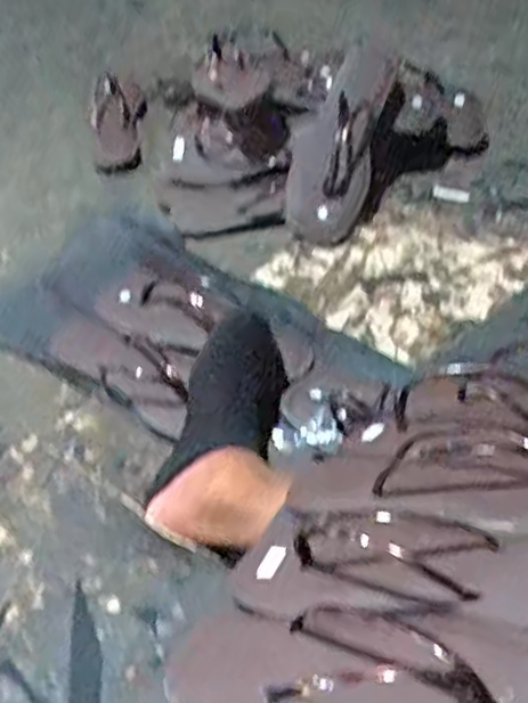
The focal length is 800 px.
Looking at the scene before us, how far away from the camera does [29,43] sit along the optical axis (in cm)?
119.6

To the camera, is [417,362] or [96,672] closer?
[96,672]

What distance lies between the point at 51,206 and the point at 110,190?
93mm

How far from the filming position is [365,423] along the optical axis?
28.97 inches

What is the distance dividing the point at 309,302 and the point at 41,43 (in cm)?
60.2

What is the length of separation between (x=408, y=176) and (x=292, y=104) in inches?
6.90

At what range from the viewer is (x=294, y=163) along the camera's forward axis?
1.04 metres

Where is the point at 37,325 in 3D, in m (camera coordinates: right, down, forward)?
(-0.253, -0.028, 0.925)

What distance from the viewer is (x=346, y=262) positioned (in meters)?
0.96

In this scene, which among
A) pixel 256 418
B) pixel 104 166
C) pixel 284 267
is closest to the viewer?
pixel 256 418

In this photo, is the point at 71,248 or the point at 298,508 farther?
the point at 71,248

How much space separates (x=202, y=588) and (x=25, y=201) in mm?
654

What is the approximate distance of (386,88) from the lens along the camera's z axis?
3.384ft

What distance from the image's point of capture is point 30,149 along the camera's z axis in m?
1.15

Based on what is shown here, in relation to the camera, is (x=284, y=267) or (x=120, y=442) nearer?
(x=120, y=442)

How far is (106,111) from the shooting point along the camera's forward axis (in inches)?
48.64

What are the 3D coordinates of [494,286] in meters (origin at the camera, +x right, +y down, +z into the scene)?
(0.259, -0.073, 0.895)

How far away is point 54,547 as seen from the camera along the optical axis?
0.70 metres

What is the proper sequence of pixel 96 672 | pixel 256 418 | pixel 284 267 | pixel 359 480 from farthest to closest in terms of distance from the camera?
1. pixel 284 267
2. pixel 256 418
3. pixel 96 672
4. pixel 359 480

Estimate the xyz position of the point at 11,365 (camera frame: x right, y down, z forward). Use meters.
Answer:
(-0.269, 0.016, 0.884)

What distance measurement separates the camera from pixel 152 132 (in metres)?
1.29

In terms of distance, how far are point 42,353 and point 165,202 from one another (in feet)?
1.08

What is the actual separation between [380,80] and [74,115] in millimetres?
464
